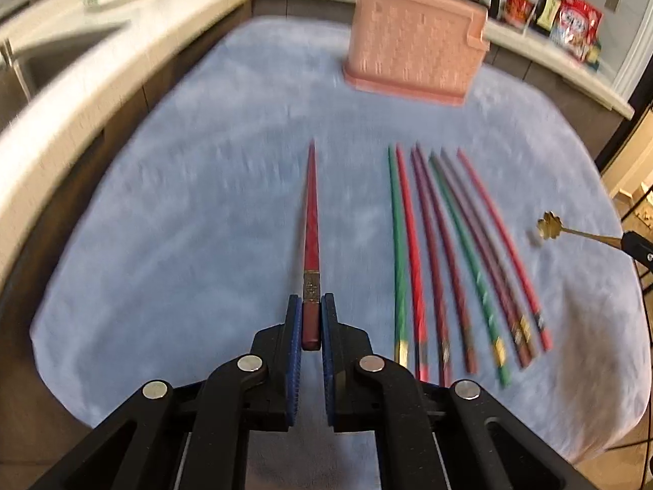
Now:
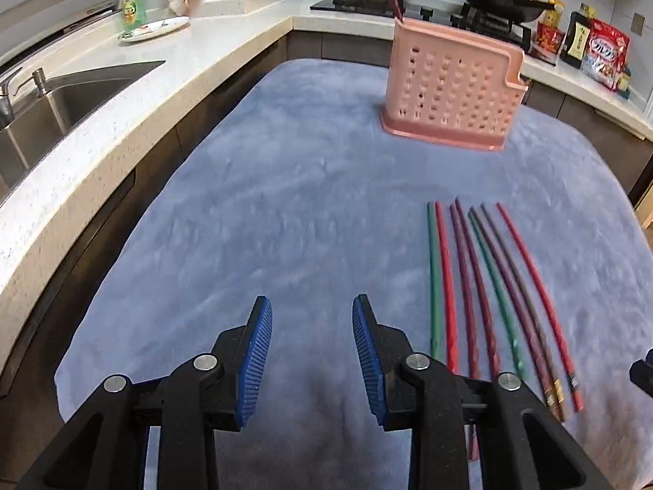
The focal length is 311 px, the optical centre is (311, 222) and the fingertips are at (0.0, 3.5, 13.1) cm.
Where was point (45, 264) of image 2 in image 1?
[18, 220]
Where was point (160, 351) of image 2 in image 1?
[131, 293]
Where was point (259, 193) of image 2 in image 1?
[225, 140]
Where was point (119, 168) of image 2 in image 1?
[87, 123]
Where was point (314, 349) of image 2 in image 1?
[280, 279]
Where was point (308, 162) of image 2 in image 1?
[272, 110]
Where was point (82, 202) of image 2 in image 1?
[53, 158]
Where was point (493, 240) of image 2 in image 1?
[453, 183]
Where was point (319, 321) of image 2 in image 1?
[284, 253]
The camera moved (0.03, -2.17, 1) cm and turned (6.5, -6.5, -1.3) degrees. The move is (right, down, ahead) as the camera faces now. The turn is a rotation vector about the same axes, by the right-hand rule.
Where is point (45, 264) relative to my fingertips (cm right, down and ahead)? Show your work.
Match in image 1: (18, 220)
Lens distortion: too large to triangulate
Estimated depth ≈ 19.8 cm
Right of the camera ≈ -23.5 cm
Down from the camera ≈ 3.7 cm
Offset = (right, down, depth) - fingertips = (-23.5, 3.7, 19.8) - (0.0, 3.5, 13.1) = (-23.5, 0.2, 6.7) cm
Would closing now pinch that exact spot? no
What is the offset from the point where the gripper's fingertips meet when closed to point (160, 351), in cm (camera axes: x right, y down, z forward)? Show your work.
Match in image 1: (131, 293)
Lens distortion: too large to triangulate
Estimated depth ≈ 19.4 cm
Right of the camera ≈ -11.0 cm
Down from the camera ≈ 9.4 cm
Offset = (right, down, depth) - fingertips = (-11.0, 9.4, 19.4) - (0.0, 3.5, 13.1) = (-11.0, 5.9, 6.3) cm
Would closing now pinch that exact spot? no
